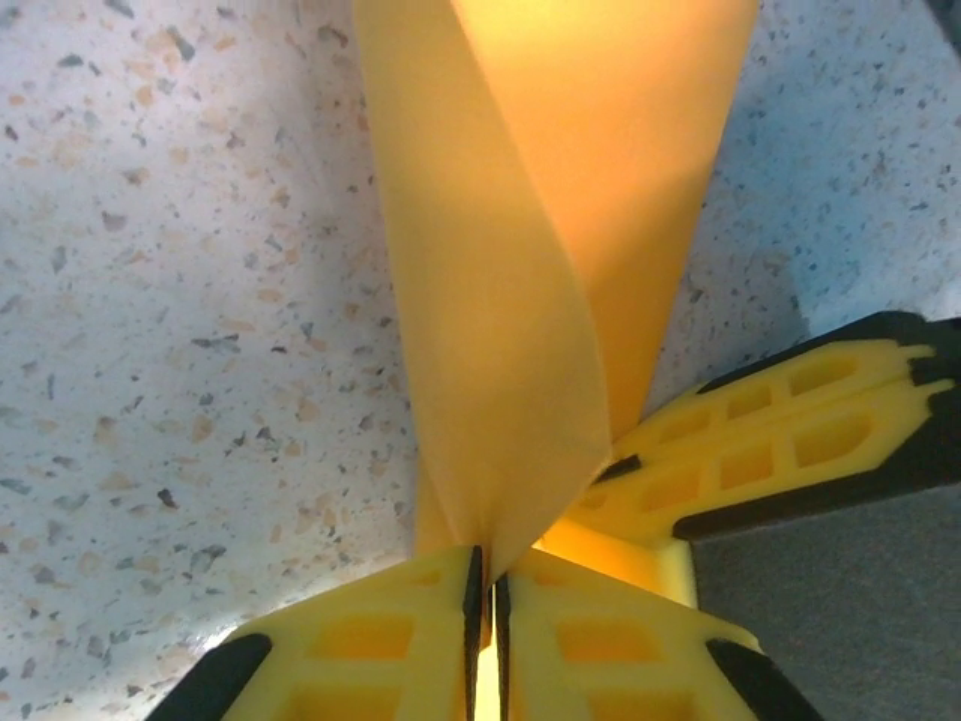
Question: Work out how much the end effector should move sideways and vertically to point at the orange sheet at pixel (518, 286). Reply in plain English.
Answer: Jog 0.005 metres to the right and 0.038 metres up.

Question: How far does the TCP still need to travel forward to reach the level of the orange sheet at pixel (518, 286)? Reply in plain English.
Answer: Around 0.030 metres forward.

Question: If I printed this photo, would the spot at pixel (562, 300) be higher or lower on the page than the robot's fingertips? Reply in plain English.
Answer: The spot at pixel (562, 300) is higher in the photo.

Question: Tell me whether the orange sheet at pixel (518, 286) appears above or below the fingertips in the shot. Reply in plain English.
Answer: In the shot, the orange sheet at pixel (518, 286) is above the fingertips.

